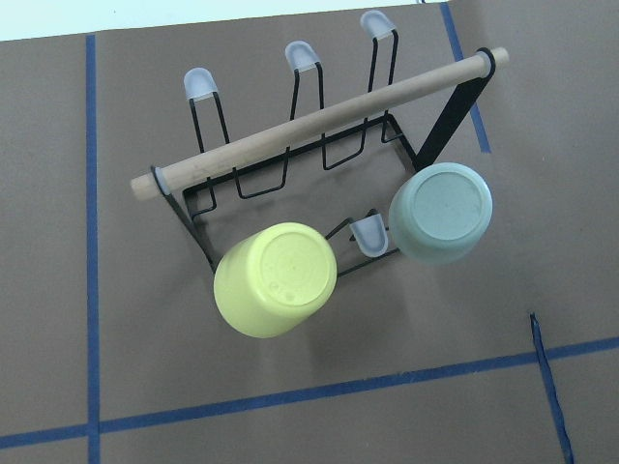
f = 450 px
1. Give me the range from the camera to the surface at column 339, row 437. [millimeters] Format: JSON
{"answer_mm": 389}
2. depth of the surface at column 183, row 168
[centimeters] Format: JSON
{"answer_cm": 26.0}
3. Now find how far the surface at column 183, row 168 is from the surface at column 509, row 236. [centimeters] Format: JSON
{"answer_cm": 33.5}
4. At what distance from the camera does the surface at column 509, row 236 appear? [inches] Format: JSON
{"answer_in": 17.7}
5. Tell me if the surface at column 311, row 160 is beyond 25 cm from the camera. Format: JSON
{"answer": true}
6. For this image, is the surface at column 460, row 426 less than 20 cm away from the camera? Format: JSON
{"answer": false}
